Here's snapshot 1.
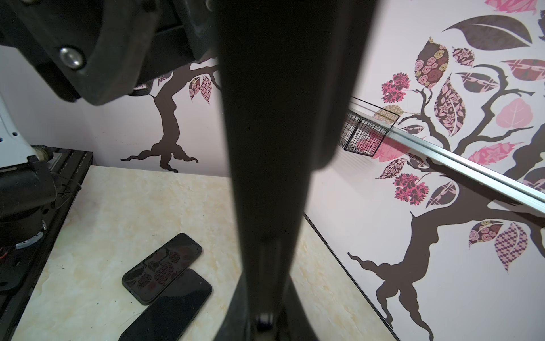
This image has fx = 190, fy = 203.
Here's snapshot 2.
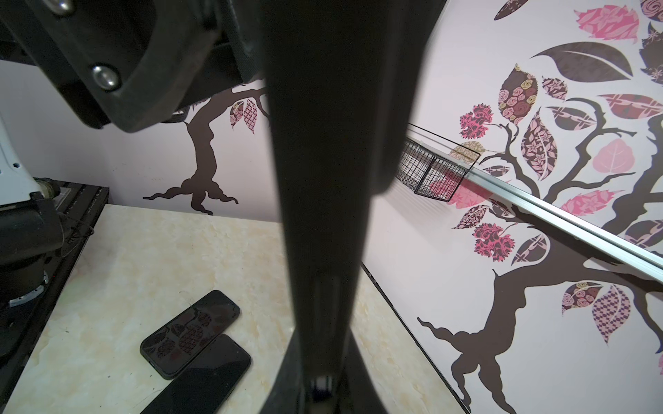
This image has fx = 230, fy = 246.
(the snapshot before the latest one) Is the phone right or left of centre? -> left
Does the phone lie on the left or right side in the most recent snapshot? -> left
